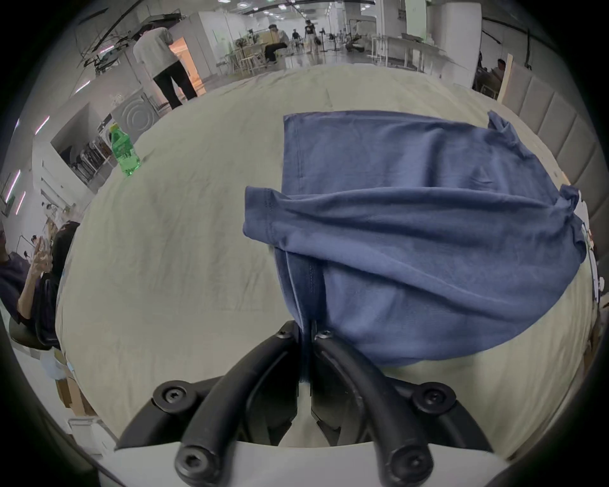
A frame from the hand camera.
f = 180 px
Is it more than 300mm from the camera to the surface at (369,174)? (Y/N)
N
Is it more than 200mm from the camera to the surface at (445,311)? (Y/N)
N
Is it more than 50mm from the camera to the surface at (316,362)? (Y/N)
Y
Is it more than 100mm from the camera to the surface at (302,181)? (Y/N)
Y
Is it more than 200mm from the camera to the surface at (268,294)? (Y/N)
N
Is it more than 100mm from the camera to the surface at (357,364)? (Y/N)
N
